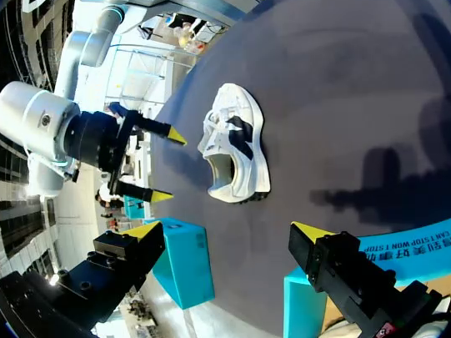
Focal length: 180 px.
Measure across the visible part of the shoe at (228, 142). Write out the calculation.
Actual span ≈ 13.8 cm
Edges: (197, 146), (260, 140)
Span in the image = √((260 - 197)² + (146 - 140)²) = 63 px
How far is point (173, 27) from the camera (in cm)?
200.4
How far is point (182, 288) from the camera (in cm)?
45.1
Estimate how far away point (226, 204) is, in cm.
47.7
